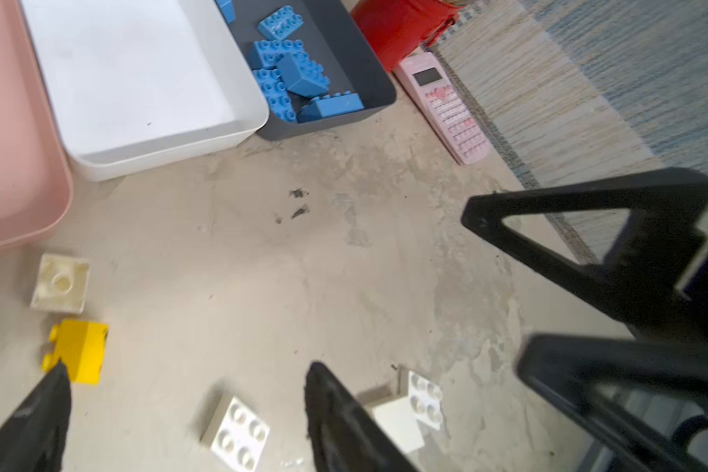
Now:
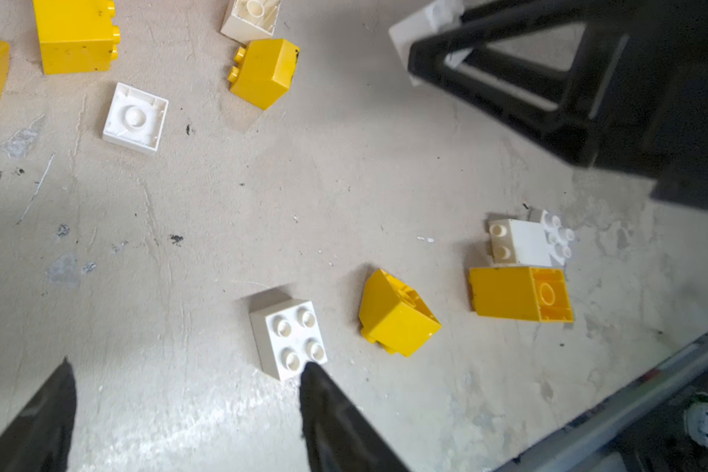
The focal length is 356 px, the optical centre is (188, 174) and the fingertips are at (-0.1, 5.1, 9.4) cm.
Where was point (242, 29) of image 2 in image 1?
[52, 305]
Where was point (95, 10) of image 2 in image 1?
out of view
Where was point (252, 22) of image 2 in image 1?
[60, 301]
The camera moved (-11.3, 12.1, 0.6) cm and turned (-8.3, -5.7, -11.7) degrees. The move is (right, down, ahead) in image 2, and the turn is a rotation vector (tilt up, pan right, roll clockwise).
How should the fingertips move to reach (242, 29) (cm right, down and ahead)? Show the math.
Same point in image 1: (52, 305)
Lens distortion: small, but non-square pixels can throw off triangulation
Depth by eye ≈ 23.9 cm
Right of the camera ≈ 3.7 cm
Down from the camera ≈ -9.1 cm
From the fingertips = (right, down, depth) - fingertips = (3.7, -9.1, 23.9) - (-0.1, 5.1, 9.4) = (3.8, -14.2, 14.5) cm
Between the fingers? no
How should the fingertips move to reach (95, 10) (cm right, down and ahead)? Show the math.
Same point in image 1: out of view, so can't triangulate
Depth by eye ≈ 19.4 cm
Right of the camera ≈ -5.0 cm
Down from the camera ≈ -8.4 cm
From the fingertips = (right, down, depth) - fingertips = (-5.0, -8.4, 19.4) - (-0.1, 5.1, 9.4) = (-4.9, -13.5, 10.0) cm
Between the fingers? no
